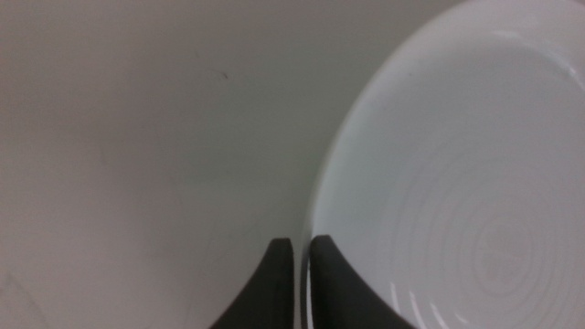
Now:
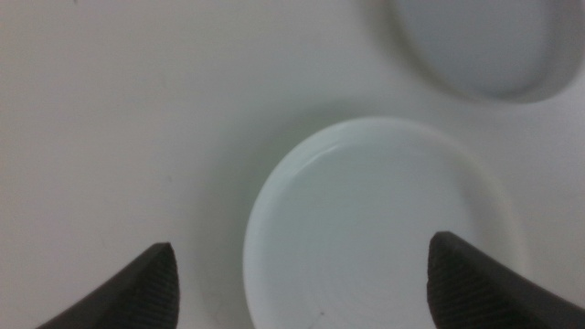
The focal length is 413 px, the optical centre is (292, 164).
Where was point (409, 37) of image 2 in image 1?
out of view
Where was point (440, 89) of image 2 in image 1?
out of view
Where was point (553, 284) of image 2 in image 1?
out of view
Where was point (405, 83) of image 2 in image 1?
out of view
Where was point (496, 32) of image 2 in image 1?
out of view
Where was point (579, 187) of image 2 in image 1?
out of view
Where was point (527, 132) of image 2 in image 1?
out of view
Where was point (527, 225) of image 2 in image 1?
out of view
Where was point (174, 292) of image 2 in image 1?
on the gripper
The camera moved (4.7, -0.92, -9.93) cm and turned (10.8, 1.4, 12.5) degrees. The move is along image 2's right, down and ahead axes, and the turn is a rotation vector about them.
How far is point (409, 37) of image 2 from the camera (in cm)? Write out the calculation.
In image 1: out of view, so can't triangulate
Estimated depth: about 35.1 cm
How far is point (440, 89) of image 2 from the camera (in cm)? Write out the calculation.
In image 1: out of view, so can't triangulate
Estimated depth: about 34.1 cm
